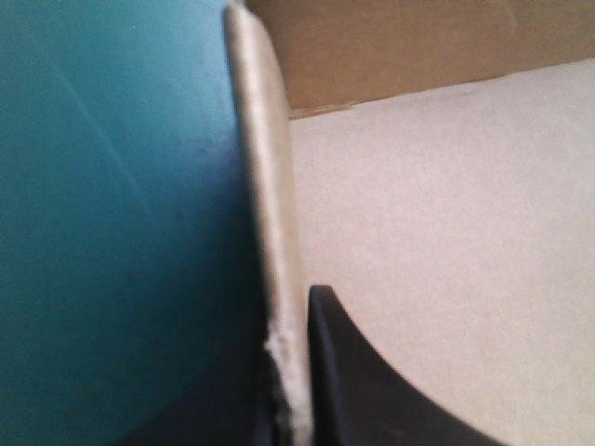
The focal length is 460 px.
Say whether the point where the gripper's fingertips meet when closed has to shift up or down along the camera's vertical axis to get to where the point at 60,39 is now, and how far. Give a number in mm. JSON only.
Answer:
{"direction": "up", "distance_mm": 80}

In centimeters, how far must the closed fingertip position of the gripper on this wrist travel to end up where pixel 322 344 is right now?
3.2

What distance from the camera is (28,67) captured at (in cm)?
13.9

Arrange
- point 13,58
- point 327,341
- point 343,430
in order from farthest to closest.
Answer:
1. point 13,58
2. point 327,341
3. point 343,430

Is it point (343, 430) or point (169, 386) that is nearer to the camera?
point (343, 430)

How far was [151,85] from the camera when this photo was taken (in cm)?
14.3

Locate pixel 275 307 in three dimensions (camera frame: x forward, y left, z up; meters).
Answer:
(0.101, 0.004, -0.024)

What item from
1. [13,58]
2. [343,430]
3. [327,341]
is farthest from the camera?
[13,58]

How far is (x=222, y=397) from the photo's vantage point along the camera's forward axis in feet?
0.231

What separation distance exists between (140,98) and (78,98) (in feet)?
0.060

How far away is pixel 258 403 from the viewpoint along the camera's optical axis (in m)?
0.068

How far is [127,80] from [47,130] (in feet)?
0.093

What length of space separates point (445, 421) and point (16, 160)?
137 mm

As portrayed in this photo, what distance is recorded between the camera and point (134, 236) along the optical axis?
0.145 m

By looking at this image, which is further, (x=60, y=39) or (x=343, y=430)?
(x=60, y=39)

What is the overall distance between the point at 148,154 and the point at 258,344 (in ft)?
0.263

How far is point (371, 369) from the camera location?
3.10 inches

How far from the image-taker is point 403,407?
67 millimetres

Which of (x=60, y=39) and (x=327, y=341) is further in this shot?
(x=60, y=39)

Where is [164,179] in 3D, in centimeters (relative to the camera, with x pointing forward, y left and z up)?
(14.5, 4.1, 0.6)

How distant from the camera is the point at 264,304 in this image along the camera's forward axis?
0.341 ft

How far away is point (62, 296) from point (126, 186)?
41 millimetres

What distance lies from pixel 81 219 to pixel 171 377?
0.059 meters

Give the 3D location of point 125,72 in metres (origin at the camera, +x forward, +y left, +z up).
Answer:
(0.142, 0.051, 0.039)

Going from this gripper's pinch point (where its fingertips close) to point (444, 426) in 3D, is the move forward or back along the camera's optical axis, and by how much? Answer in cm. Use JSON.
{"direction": "back", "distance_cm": 5.8}

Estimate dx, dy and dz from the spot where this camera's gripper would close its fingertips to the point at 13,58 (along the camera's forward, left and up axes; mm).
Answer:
(18, 85, 74)

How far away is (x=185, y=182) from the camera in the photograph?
5.77 inches
